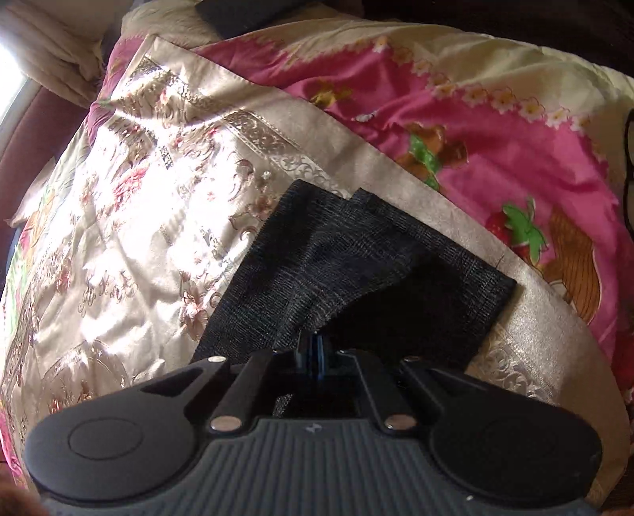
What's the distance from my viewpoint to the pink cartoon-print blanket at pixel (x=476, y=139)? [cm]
18.5 centimeters
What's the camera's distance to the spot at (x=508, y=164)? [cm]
17.4 centimeters
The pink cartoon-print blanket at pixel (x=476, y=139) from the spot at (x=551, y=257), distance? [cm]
10.0 centimeters
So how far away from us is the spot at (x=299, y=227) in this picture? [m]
0.219 meters
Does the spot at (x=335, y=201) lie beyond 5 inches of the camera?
Yes
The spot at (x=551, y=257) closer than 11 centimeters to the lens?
No
